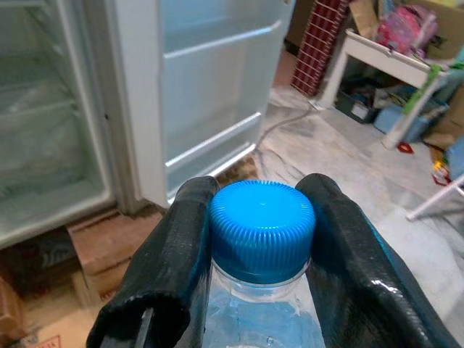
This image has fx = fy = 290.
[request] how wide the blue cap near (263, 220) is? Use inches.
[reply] 1.0 in
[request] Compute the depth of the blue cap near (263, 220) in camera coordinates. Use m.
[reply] 0.073 m
